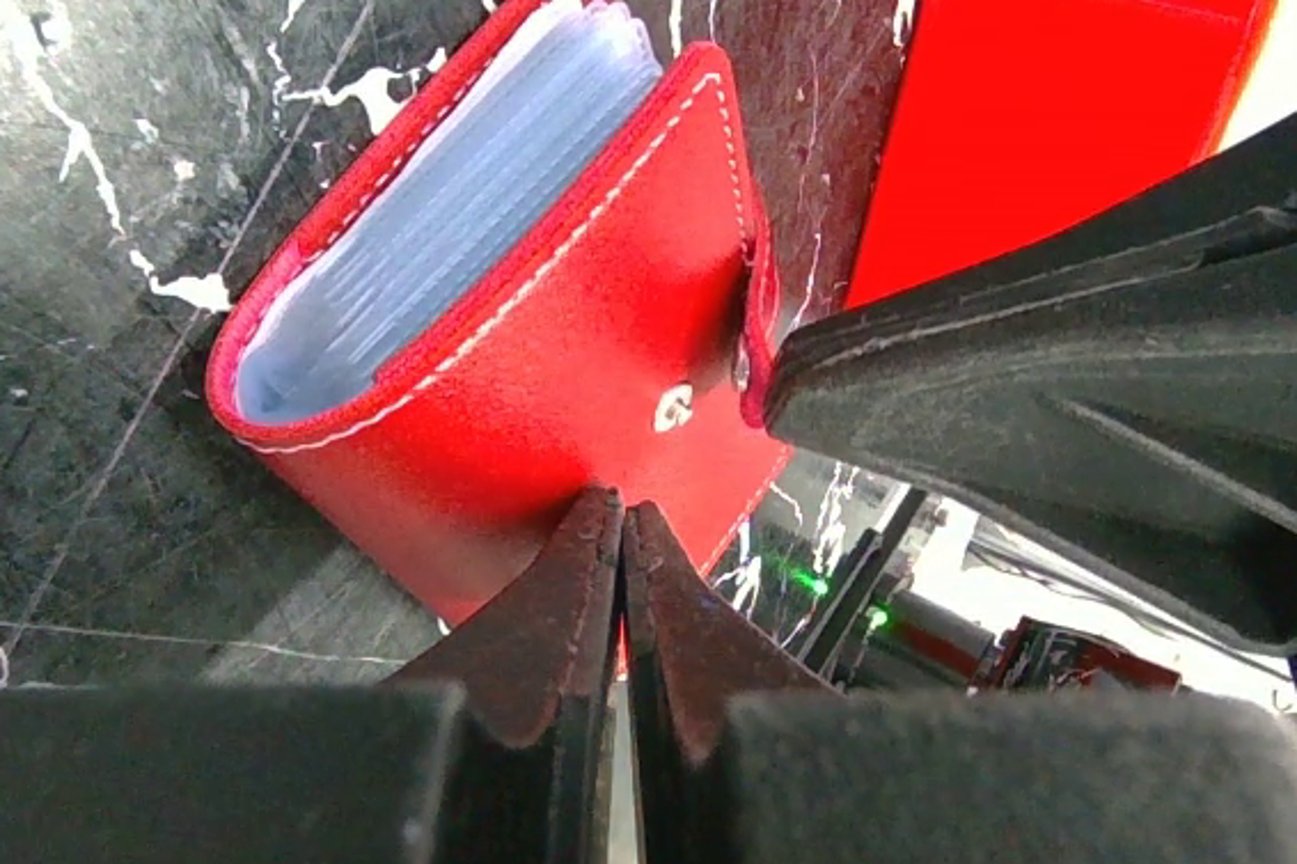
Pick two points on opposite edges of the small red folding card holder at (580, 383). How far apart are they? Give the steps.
Actual span: about 7.2 cm
Opposite edges: (365, 552), (741, 128)
Apparent span = sqrt((741 - 365)^2 + (552 - 128)^2) = 567 px
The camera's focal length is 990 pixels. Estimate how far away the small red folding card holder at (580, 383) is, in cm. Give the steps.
Distance = focal length * actual span / apparent span = 990 * 7.2 / 567 = 12.6 cm
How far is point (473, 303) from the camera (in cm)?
10.4
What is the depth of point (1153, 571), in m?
0.14
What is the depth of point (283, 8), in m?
0.10
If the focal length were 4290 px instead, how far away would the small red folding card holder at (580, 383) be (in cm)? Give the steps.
Distance = focal length * actual span / apparent span = 4290 * 7.2 / 567 = 54.5 cm
